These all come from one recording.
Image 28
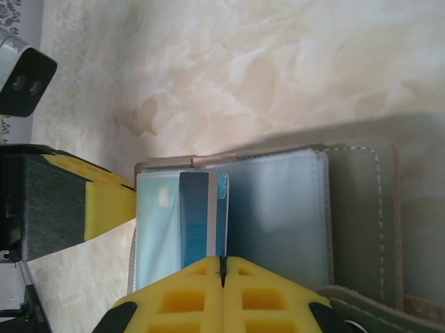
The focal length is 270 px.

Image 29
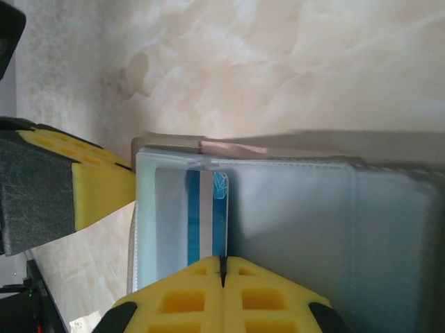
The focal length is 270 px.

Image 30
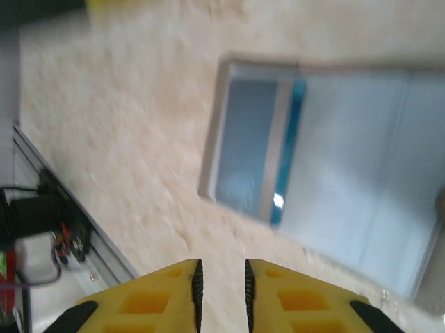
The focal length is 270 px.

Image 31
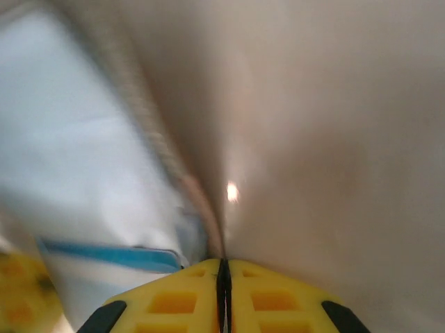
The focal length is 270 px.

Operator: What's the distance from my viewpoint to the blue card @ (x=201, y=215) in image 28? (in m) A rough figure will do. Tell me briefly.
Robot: About 0.12 m.
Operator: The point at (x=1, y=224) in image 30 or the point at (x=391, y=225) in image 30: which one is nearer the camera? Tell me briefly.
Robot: The point at (x=391, y=225) in image 30 is in front.
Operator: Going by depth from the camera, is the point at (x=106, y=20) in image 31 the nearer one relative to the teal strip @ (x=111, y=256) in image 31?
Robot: yes
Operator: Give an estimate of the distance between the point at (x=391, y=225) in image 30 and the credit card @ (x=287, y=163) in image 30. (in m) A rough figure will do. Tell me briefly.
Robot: Estimated: 0.06 m.
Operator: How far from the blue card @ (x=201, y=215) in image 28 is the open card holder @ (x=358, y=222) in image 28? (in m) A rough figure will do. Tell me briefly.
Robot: Estimated: 0.06 m.
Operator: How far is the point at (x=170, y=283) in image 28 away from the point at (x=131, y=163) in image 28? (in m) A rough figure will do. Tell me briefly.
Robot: I'd say 0.15 m.
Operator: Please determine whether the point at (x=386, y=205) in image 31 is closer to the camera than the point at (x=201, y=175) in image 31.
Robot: yes
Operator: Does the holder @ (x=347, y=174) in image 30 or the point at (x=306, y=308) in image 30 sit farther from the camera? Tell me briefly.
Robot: The holder @ (x=347, y=174) in image 30 is further.
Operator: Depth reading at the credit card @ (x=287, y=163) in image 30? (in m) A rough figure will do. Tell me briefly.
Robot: Around 0.16 m.
